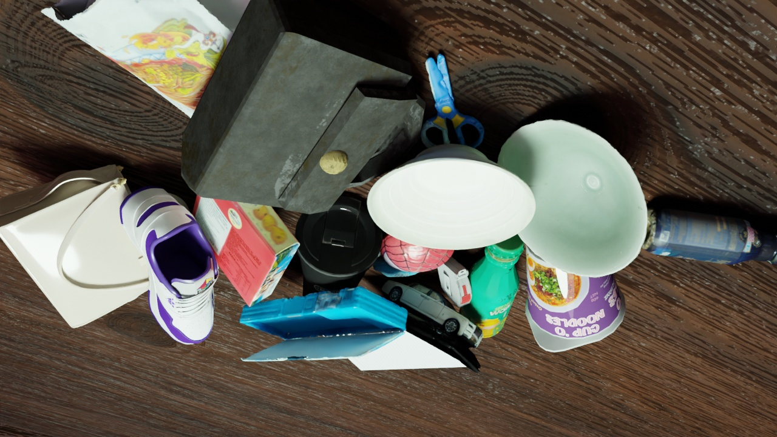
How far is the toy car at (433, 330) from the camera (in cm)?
78.9
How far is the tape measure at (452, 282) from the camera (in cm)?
74.6
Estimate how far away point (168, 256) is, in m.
0.67
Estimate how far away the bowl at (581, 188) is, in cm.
57.1
